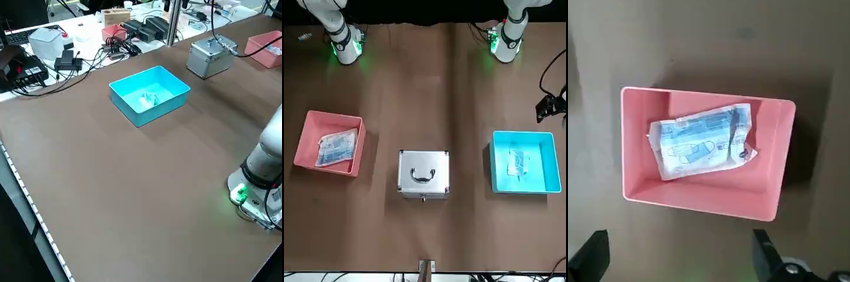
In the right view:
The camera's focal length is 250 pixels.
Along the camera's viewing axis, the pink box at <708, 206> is 52 cm out.
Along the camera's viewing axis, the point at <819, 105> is 52 cm out.
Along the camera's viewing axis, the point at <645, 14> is 52 cm out.
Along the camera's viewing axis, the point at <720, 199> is 55 cm out.
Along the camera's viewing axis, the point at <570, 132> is 61 cm out.
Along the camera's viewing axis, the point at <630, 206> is 65 cm out.
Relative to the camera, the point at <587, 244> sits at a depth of 12 cm.
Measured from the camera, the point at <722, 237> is 63 cm away.
